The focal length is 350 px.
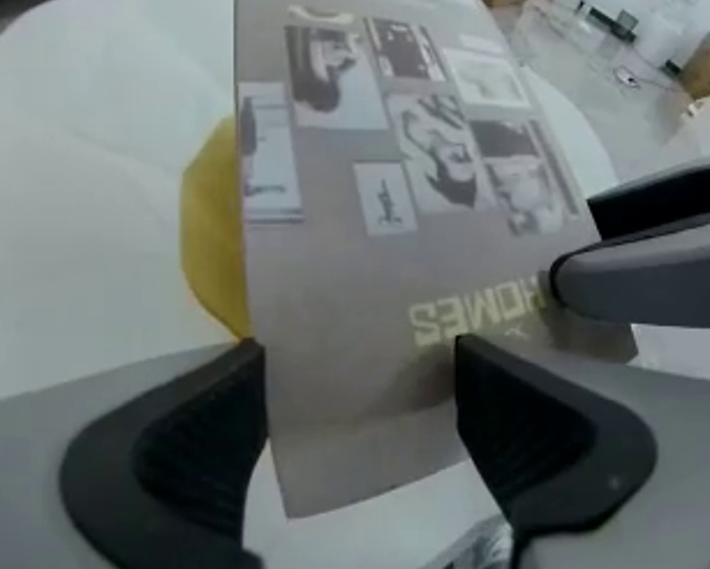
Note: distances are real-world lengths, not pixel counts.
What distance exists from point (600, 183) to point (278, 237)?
0.47m

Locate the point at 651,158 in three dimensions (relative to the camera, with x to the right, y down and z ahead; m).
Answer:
(1.183, -0.420, 1.075)

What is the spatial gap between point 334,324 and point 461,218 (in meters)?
0.07

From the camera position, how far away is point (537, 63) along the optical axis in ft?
3.94

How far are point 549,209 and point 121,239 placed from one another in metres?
0.28

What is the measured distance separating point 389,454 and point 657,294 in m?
0.10

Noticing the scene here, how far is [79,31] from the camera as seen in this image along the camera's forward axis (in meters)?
0.27

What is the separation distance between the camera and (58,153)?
23.2 cm

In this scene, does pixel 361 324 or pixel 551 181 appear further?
pixel 551 181

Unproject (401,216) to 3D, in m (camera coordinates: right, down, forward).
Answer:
(0.017, -0.025, 0.128)

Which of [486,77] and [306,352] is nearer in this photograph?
[306,352]

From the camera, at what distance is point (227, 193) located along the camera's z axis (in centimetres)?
28.2

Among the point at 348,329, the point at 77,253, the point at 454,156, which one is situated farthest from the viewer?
the point at 77,253

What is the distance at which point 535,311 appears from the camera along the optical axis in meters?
0.13

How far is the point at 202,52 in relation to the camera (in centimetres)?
34.5

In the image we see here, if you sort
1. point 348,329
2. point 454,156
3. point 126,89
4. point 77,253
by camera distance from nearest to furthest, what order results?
point 348,329
point 454,156
point 77,253
point 126,89

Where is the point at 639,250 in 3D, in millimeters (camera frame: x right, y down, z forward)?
(91, -5, 95)

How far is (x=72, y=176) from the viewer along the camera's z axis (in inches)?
9.26

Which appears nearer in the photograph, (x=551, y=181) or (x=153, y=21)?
(x=551, y=181)

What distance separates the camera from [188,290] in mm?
246

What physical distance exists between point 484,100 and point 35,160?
0.34 m

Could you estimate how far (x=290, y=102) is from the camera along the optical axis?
0.392ft

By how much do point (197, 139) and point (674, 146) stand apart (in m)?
2.00
